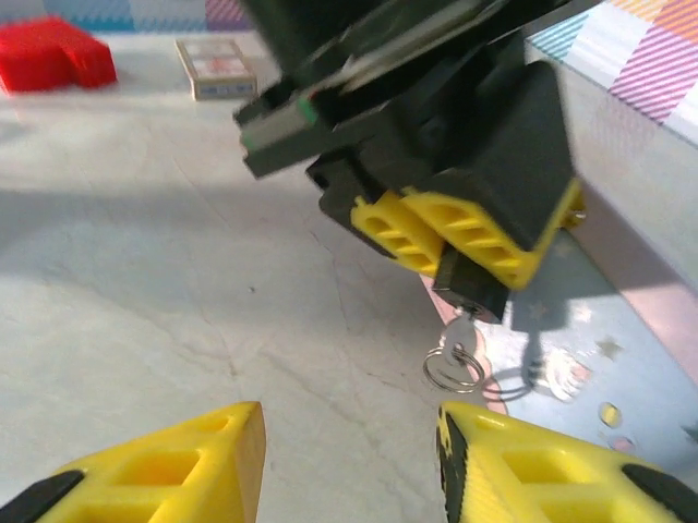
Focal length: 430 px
1. Is the red block at pixel (48, 52) located at a straight-line distance greater than 0.7 m from the gripper's fingertips?
No.
2. Moving the red block at pixel (48, 52) horizontally to reach the small card box at pixel (219, 65): right or left?
Right.
